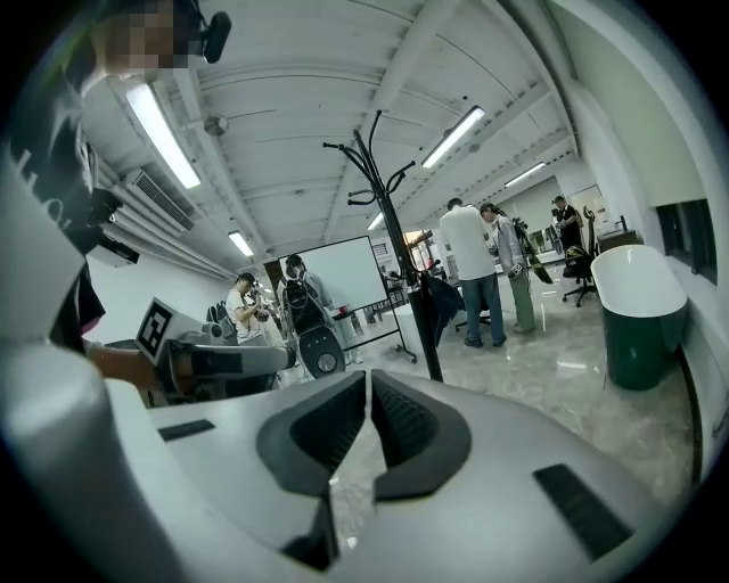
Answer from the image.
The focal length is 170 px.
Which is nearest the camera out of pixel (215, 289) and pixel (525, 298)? pixel (525, 298)
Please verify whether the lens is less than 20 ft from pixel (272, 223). yes
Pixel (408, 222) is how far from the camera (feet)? 17.5 ft
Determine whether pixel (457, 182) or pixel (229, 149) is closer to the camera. pixel (229, 149)
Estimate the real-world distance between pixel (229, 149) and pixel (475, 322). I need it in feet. 11.2 ft
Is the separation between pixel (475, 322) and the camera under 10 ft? yes
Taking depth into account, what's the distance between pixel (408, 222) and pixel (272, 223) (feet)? 13.1 ft
